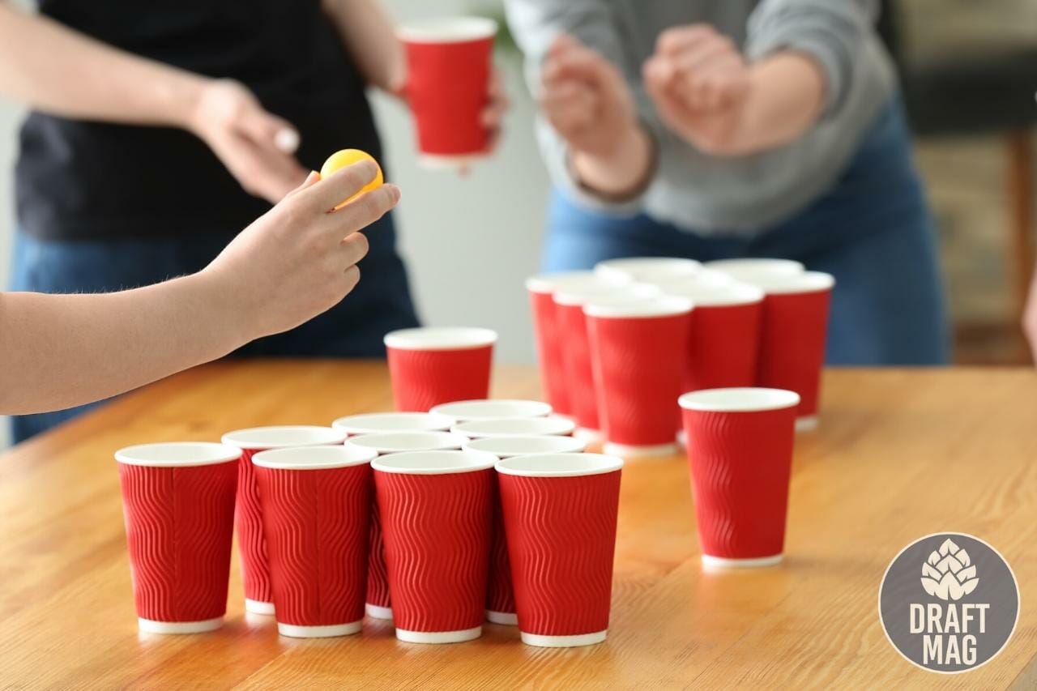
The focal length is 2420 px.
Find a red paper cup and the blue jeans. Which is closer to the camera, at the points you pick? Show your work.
Red paper cup: at (561, 543), depth ≈ 147.2 cm
Blue jeans: at (192, 255), depth ≈ 228.5 cm
Comparison: 147.2 < 228.5
Closer: red paper cup
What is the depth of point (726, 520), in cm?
162.1
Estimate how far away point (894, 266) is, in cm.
259.6
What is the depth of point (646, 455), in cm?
191.7
